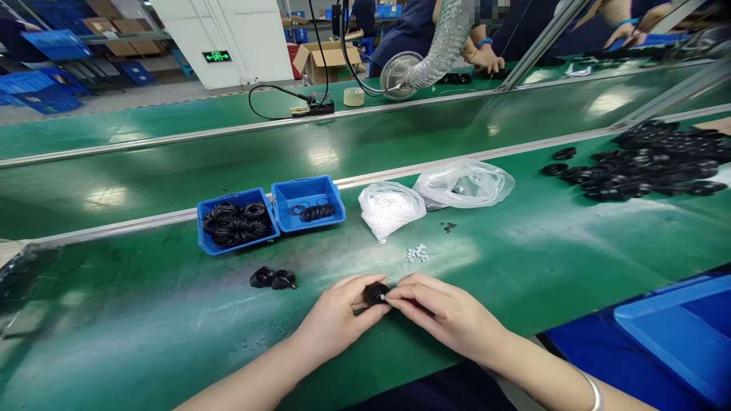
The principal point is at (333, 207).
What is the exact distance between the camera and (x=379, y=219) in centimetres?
33.0

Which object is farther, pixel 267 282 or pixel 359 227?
pixel 359 227

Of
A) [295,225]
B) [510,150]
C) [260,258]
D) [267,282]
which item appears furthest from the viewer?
[510,150]

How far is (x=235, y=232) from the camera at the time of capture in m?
0.30

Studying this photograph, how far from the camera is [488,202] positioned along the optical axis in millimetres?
335

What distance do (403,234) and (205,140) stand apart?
0.74 m

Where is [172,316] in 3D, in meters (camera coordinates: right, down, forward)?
(-0.241, 0.217, 0.271)

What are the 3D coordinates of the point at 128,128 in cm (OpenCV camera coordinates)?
(-76.9, -38.5, 67.7)

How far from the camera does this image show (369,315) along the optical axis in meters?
0.22

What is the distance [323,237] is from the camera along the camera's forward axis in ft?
1.14

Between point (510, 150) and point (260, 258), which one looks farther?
point (510, 150)

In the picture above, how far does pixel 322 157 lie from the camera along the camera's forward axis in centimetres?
74.3

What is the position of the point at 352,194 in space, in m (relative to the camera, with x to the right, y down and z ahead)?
(0.042, -0.036, 0.406)

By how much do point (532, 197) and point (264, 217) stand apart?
0.58 m

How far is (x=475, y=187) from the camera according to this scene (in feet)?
1.27

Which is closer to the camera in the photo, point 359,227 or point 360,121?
point 359,227

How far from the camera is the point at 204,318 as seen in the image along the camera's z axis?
267 millimetres

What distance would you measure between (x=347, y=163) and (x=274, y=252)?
612mm

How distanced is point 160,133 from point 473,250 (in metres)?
1.05

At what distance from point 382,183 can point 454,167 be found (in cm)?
14.3

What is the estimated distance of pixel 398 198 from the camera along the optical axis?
0.35 metres

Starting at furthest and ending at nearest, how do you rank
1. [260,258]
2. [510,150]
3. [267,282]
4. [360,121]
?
1. [360,121]
2. [510,150]
3. [260,258]
4. [267,282]

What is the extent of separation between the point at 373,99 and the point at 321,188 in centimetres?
63.5
